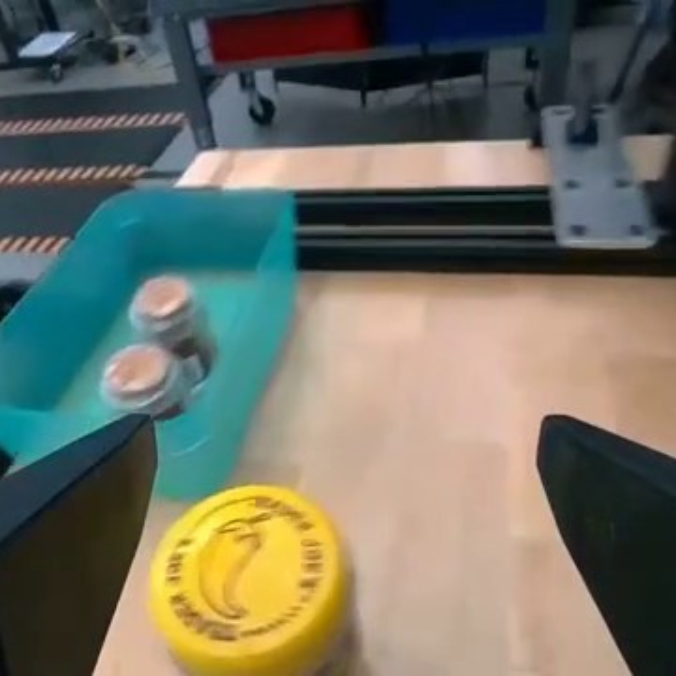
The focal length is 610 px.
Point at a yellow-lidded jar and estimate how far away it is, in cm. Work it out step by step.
Position in the image: (246, 575)
Endpoints: (151, 580), (350, 580)
Apparent size = 350 - 151 = 199 px
Real size ≈ 4.7 cm
Distance from the camera = focal length · real size / apparent size = 610 · 4.7 / 199 = 14.4 cm
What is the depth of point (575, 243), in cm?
34.7
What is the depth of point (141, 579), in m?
0.26
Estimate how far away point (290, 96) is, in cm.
279.1
